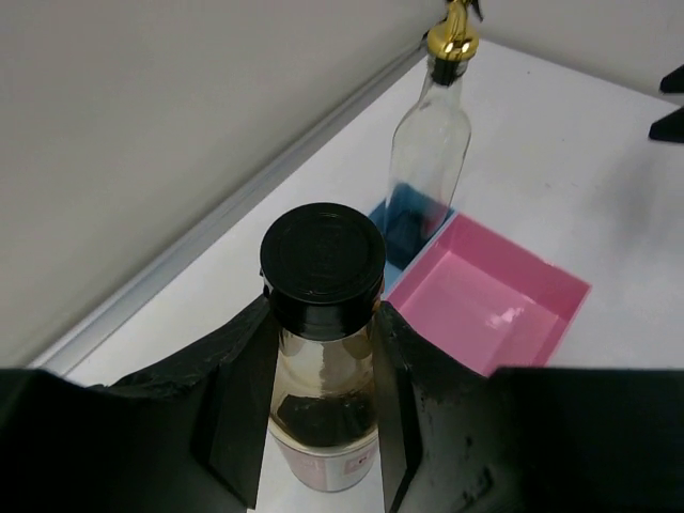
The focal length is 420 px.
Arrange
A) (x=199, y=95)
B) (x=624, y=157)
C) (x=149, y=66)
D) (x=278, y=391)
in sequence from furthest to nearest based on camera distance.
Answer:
(x=624, y=157), (x=199, y=95), (x=149, y=66), (x=278, y=391)

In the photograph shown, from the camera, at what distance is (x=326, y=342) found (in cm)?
11.8

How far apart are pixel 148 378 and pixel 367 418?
0.097 m

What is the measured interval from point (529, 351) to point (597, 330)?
0.085 m

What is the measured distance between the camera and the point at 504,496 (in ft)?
0.132

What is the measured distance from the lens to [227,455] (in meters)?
0.083

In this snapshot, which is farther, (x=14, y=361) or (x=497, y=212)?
(x=497, y=212)

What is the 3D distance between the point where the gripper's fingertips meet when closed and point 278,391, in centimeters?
3.6

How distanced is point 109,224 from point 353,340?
0.418 m

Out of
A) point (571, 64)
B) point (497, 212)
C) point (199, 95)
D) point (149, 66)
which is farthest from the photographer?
point (571, 64)

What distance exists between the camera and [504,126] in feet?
2.101

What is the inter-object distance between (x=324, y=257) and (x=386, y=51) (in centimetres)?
72.2

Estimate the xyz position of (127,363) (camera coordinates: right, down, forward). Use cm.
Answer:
(-22.4, 10.8, 43.6)

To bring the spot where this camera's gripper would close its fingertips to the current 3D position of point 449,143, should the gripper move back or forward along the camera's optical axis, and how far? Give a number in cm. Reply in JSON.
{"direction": "forward", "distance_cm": 18.7}

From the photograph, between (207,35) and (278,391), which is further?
(207,35)

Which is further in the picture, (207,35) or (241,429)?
(207,35)

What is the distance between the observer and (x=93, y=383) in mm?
425

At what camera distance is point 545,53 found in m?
0.741

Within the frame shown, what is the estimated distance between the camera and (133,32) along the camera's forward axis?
14.18 inches

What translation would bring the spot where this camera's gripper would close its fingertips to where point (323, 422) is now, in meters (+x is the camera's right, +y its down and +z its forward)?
(-0.001, 0.042, 0.001)

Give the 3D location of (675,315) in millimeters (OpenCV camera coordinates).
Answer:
(369, 61, 459)

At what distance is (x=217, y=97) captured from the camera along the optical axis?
1.568 ft

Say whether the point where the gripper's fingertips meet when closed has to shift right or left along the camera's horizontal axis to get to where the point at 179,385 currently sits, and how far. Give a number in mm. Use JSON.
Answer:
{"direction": "left", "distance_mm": 21}

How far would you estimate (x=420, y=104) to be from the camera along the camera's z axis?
1.079 ft

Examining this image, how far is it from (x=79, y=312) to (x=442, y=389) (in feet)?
1.687

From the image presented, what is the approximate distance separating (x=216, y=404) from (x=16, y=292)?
17.23 inches

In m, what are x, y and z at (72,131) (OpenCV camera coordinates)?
(-0.236, -0.112, 0.363)
